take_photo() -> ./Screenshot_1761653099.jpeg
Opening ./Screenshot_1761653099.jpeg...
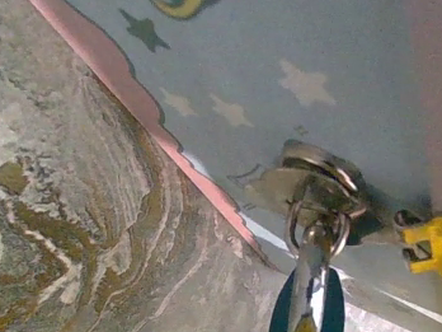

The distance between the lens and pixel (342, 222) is 80 millimeters.
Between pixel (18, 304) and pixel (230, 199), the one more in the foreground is pixel (18, 304).
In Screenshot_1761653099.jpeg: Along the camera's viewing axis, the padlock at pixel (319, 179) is 76 millimeters out.
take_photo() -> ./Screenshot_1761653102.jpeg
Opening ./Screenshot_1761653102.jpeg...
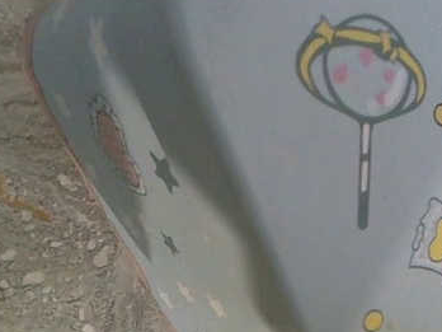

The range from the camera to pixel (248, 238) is 59 millimeters.
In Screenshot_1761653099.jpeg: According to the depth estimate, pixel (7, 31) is 76 millimeters from the camera.
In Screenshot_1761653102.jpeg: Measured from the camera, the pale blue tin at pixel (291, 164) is 56 millimeters away.
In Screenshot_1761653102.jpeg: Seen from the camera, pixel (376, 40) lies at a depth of 60 millimeters.
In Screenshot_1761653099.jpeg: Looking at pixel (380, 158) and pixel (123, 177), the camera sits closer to pixel (380, 158).
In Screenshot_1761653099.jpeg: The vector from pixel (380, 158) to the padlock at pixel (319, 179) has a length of 15 millimeters.
